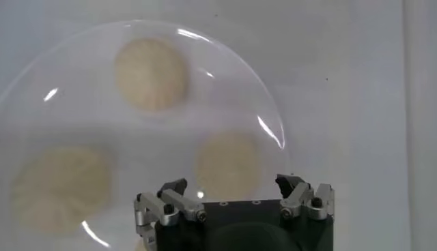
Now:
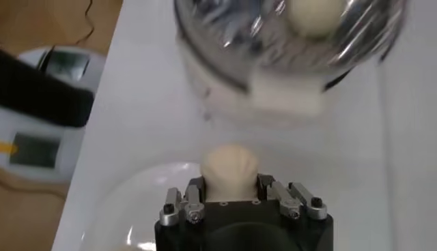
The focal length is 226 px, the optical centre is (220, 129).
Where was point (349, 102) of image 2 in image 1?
out of view
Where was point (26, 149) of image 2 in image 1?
out of view
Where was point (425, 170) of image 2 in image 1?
out of view
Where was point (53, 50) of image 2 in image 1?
out of view
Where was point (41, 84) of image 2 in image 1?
out of view
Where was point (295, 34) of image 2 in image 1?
out of view
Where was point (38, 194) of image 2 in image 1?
out of view
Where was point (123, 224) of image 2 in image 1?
[68, 117]
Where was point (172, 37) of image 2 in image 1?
out of view
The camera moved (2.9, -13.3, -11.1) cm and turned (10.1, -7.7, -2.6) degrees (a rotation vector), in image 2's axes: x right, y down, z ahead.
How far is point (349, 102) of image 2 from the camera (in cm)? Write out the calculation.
In image 1: out of view, so can't triangulate
Depth by eye ≈ 50.2 cm
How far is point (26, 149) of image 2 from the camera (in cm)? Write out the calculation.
In image 1: out of view, so can't triangulate
Depth by eye ≈ 83.6 cm
